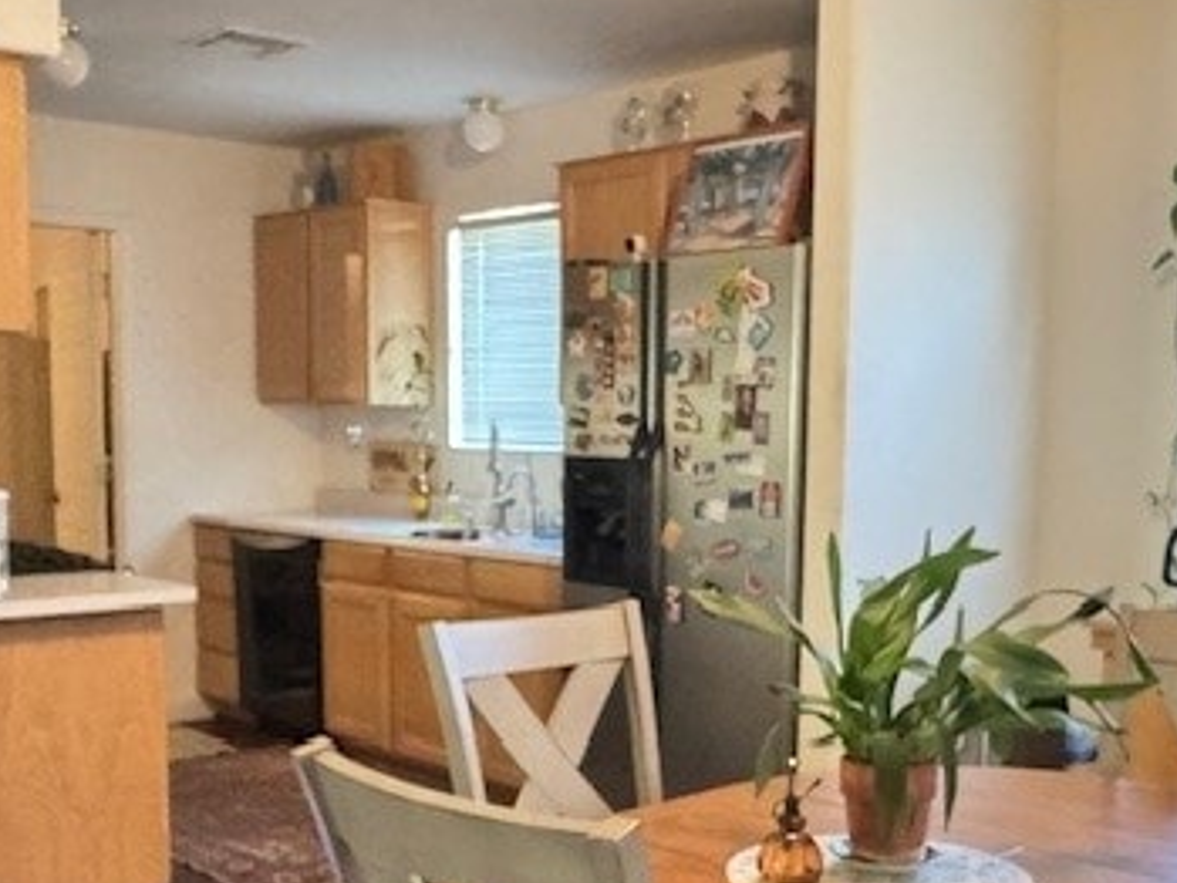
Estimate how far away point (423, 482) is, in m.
6.066
